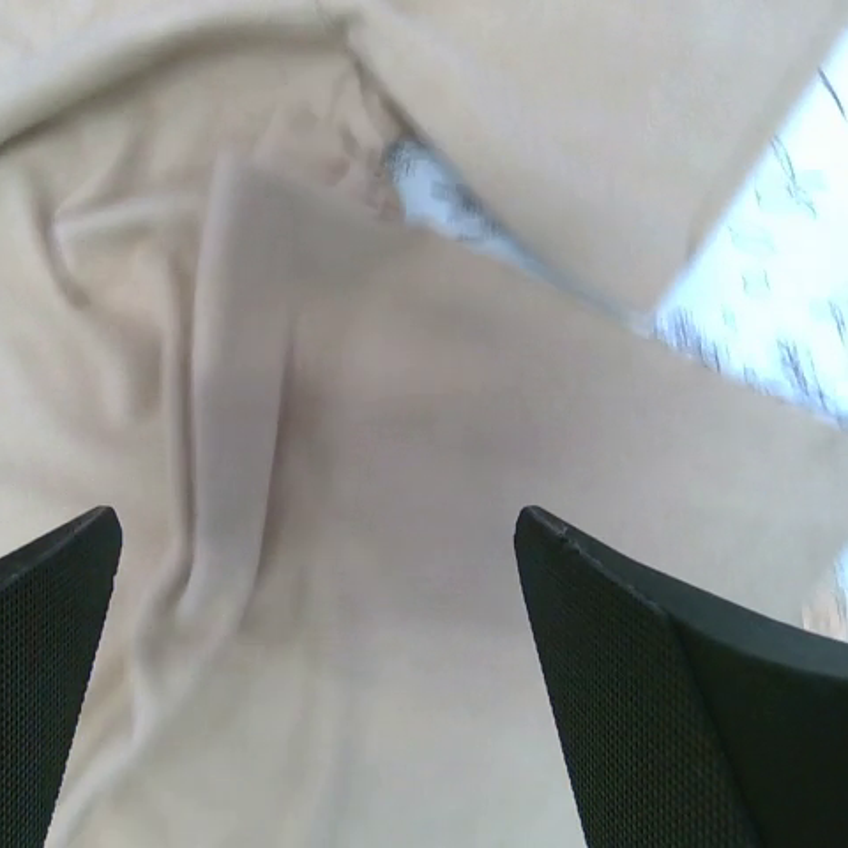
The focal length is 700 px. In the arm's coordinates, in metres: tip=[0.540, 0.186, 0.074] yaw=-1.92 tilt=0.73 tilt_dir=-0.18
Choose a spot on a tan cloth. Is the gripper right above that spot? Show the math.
Tan cloth: pixel (13, 340)
Spot straight below the gripper: (349, 465)
Gap right in the image ≈ -0.106 m
Gap up in the image ≈ 0.037 m
Image right, in the arm's axes = (cos(yaw), sin(yaw)) = (cos(-1.92), sin(-1.92)) = (-0.342, -0.940)
Image up, in the arm's axes = (-sin(yaw), cos(yaw)) = (0.940, -0.342)
Move = gap right × image right + gap up × image up = -0.106 × (-0.342, -0.940) + 0.037 × (0.940, -0.342) = (0.071, 0.087) m
New position = tip + move = (0.540, 0.186) + (0.071, 0.087) = (0.611, 0.273) m
Distance to move = √(0.071² + 0.087²) = 0.112 m
Lined up (within 0.02 m)? 0.112 ≥ 0.02, so no
